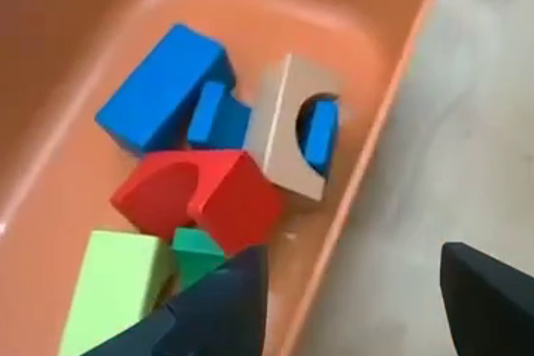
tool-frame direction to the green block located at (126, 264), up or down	Down.
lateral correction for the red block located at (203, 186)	Left.
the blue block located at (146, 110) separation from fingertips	5.7 inches.
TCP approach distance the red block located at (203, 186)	2.5 inches.
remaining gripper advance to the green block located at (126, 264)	2.9 inches.
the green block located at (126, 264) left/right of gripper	Left.
